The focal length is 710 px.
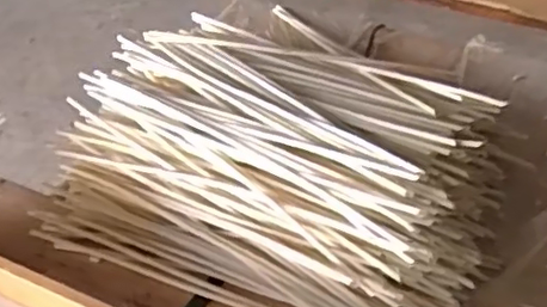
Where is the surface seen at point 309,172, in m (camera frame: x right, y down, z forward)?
(0.041, 0.022, 0.803)

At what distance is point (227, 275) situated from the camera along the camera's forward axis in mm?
812

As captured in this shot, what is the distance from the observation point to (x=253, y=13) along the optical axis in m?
1.311

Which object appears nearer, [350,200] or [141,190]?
[350,200]

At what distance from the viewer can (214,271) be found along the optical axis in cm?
81.9

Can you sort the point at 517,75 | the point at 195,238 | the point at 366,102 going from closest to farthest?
the point at 195,238, the point at 366,102, the point at 517,75

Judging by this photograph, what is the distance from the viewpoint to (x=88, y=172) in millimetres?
933

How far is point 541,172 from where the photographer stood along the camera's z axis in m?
0.934

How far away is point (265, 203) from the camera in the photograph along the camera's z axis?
2.674 ft

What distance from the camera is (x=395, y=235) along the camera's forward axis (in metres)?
0.764

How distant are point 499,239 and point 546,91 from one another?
1.042 ft

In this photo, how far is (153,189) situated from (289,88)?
235mm

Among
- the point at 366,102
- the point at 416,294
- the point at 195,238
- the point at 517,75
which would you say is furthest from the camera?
the point at 517,75

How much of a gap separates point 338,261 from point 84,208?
352 mm

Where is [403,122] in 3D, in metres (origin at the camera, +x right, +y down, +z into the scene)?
(0.163, -0.038, 0.893)

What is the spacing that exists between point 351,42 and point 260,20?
0.602 ft

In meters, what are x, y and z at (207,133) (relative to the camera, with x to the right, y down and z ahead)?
(-0.082, -0.025, 0.884)

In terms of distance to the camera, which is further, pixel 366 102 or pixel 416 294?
pixel 366 102

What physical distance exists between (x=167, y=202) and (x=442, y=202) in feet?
1.068

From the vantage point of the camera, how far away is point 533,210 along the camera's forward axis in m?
0.894

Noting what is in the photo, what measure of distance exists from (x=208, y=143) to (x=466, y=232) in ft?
1.081

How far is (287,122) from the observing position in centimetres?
86.3

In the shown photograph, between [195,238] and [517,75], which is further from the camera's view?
[517,75]
